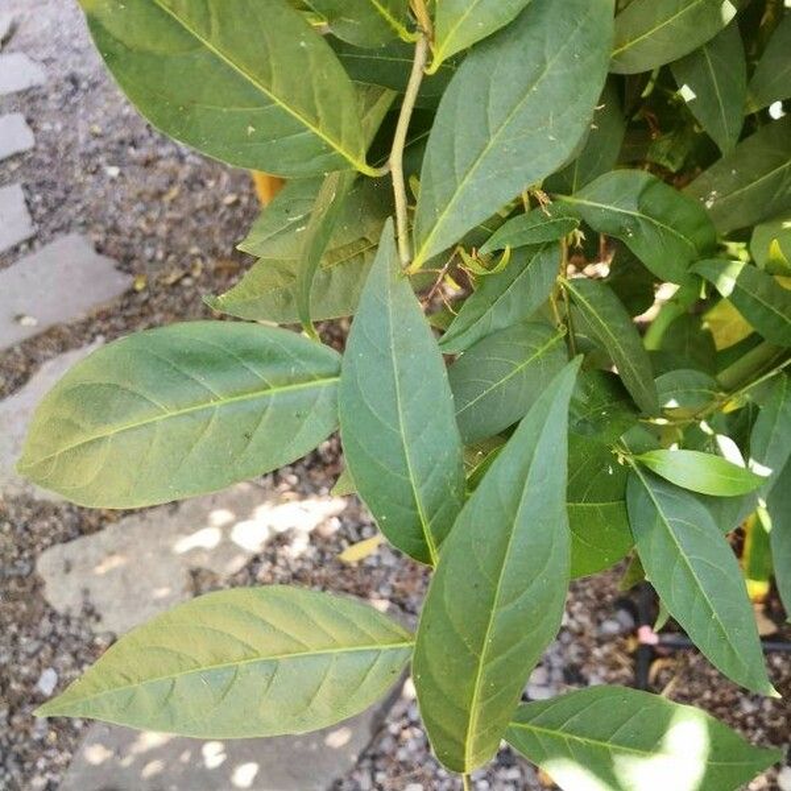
whether the plant stem at (401, 146) is farther from the viewer than the green leaf at (496, 589)
Return a boolean.
Answer: True
whether the concrete paving stone at (173, 549) is farther from the viewer than the surface at (485, 413)
Return a boolean.
Answer: True
whether the surface at (98, 94) is farther from the viewer than the surface at (491, 323)
Return a boolean.
Answer: True
Could you estimate how far the surface at (239, 413) is from the camera in mm?
Answer: 554 mm
What's the length of the vector from the green leaf at (496, 589) to the plant stem at (401, 146) in mm?
Answer: 184 mm
